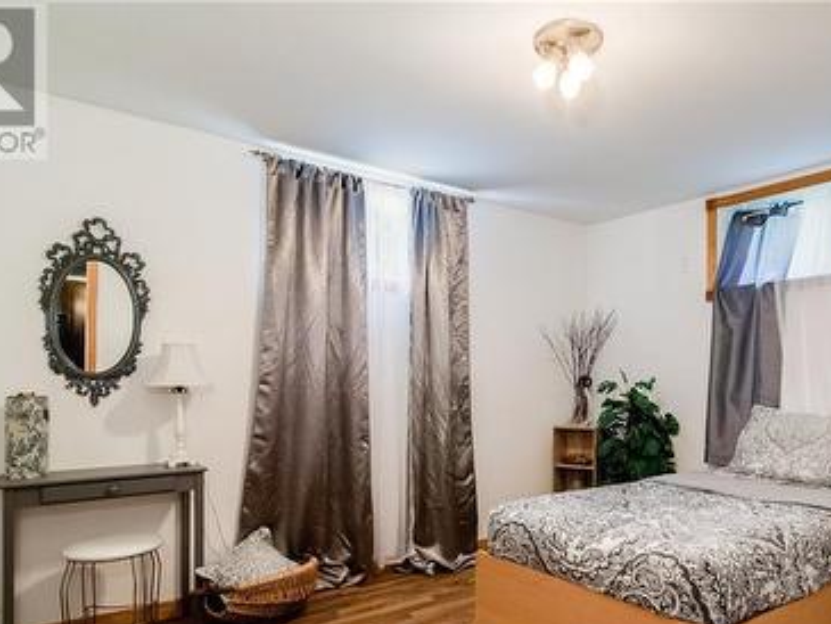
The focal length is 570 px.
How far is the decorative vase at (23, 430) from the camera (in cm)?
250.4
